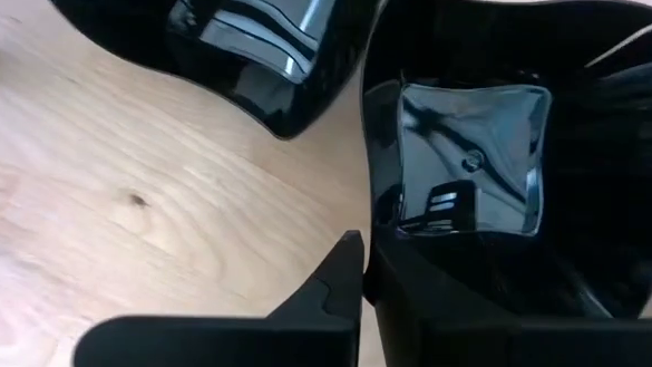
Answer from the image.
The spot at pixel column 195, row 270 closer than 8.1 cm to the lens?
1. Yes 2. No
2
Tell me the distance from the viewpoint to the spot at pixel column 314, row 77.
1. 69.0 cm 2. 22.6 cm 3. 39.5 cm 4. 13.0 cm
4
Check whether the distance from the camera to the spot at pixel column 320, row 27 exceeds 9 cm.
1. No 2. Yes
2
Work out how far the spot at pixel column 314, row 77 is from the spot at pixel column 312, row 224.
1. 3.6 cm 2. 8.4 cm 3. 5.5 cm
3
Find the depth of the spot at pixel column 607, row 45.
1. 38.3 cm 2. 21.5 cm 3. 12.0 cm
3
Estimate the distance from the camera to the spot at pixel column 312, row 224.
1. 4.4 cm 2. 7.9 cm 3. 2.5 cm 4. 14.0 cm
4
